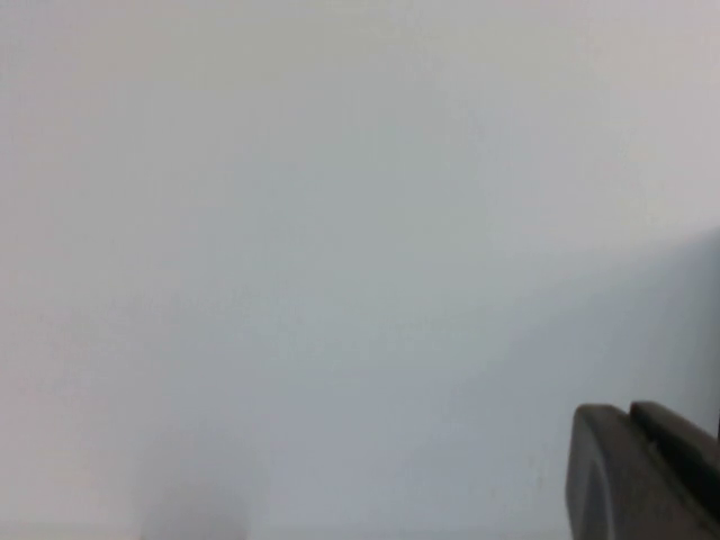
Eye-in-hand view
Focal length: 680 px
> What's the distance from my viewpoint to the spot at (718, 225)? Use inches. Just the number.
13.5
